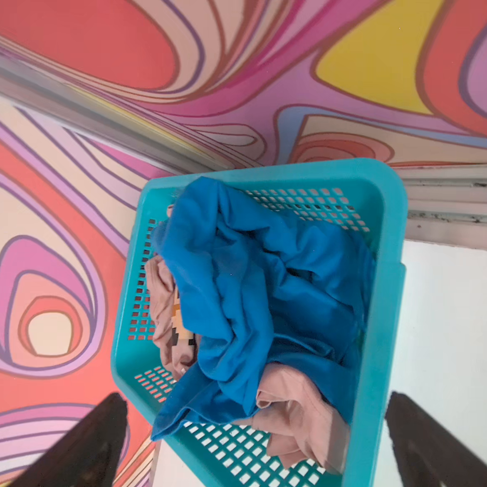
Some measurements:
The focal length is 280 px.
Does the basket seen at [351, 193] lie left or right of the jaws?
Answer:
right
Along the approach direction, how far must the gripper still advance to reach the basket seen at [351, 193], in centimetres?
Answer:
13.9
